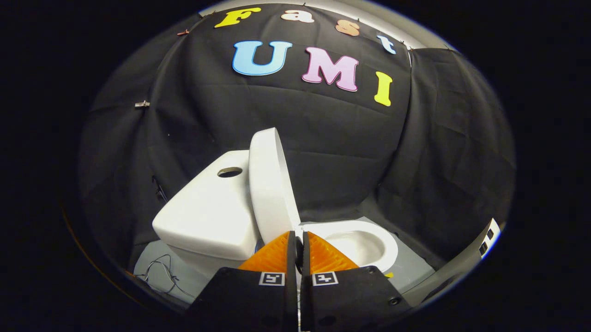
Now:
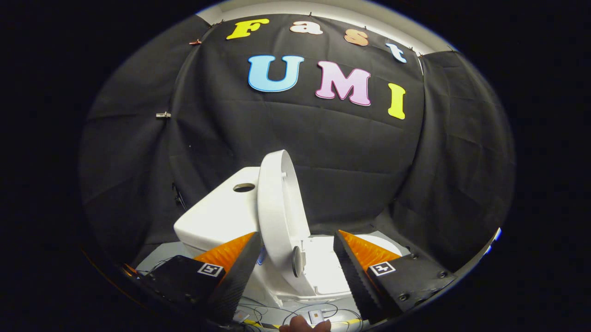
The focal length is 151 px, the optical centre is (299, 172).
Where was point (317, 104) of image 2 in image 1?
[303, 88]
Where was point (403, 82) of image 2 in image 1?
[390, 72]
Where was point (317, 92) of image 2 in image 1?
[304, 76]
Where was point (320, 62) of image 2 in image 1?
[309, 48]
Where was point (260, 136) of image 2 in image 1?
[243, 120]
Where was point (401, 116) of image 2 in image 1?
[387, 103]
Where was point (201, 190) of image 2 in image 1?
[180, 179]
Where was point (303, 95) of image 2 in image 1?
[288, 79]
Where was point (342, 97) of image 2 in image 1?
[329, 81]
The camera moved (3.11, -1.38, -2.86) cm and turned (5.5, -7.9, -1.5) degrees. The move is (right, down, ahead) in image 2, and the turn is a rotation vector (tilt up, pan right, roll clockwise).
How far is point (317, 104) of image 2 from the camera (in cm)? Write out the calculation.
Match in image 1: (303, 88)
Lens distortion: too large to triangulate
Depth by eye ≈ 73.8 cm
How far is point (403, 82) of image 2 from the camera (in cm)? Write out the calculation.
Match in image 1: (390, 72)
Lens distortion: too large to triangulate
Depth by eye ≈ 71.9 cm
